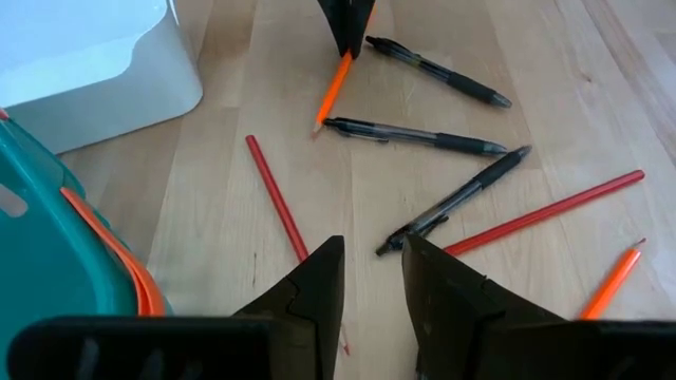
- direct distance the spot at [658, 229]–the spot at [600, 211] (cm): 3.6
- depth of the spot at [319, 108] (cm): 28.7
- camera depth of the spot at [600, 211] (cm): 23.5
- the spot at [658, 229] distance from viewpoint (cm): 22.7
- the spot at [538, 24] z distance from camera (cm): 32.7
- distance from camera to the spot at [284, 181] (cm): 25.6
